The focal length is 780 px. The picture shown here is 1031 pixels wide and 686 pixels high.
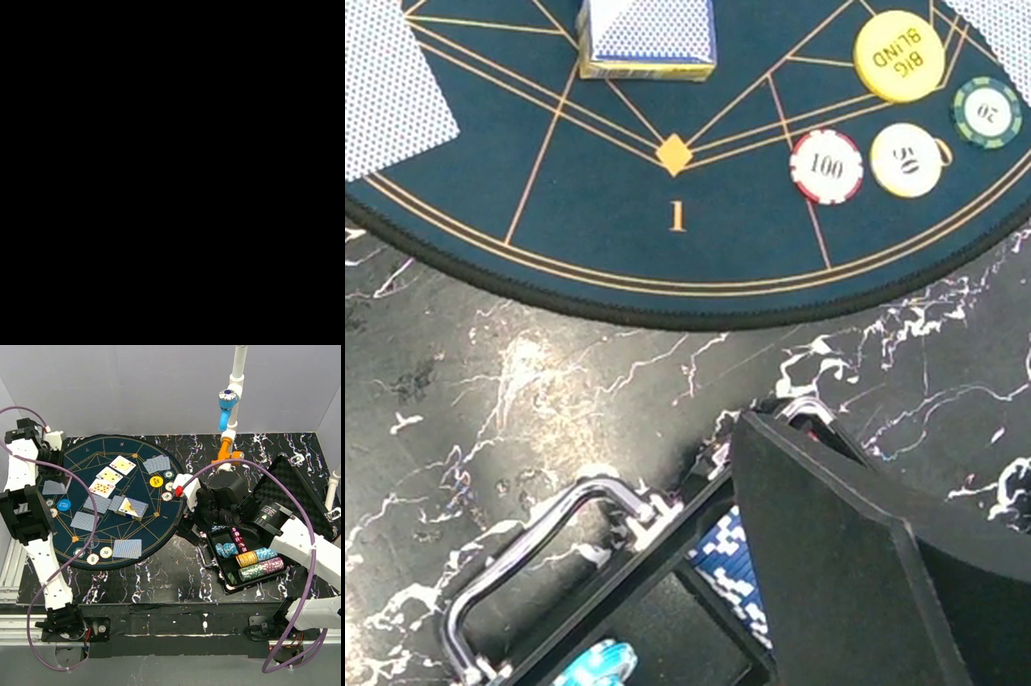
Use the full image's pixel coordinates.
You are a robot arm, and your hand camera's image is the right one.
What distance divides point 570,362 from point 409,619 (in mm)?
144

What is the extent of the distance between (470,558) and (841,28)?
33.9 centimetres

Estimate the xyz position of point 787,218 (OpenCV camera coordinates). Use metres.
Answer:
(0.049, -0.065, 0.419)

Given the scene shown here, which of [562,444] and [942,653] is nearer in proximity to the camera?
[942,653]

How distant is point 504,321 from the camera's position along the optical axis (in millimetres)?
372

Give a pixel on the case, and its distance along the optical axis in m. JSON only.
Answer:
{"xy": [654, 615], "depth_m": 0.374}

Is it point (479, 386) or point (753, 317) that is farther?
point (753, 317)

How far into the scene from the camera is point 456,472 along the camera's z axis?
1.175ft

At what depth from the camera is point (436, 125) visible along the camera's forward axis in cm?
36.5

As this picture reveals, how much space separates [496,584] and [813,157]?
0.888ft

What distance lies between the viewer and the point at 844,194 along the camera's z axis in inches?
16.93

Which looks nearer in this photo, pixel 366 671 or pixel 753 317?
pixel 366 671

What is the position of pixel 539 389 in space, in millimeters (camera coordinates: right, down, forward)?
(-73, 23, 375)

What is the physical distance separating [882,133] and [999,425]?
0.167 m

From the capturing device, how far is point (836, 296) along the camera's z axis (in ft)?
1.392

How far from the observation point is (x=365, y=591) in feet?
1.115

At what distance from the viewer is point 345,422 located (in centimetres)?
34.4

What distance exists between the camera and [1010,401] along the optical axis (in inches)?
17.90
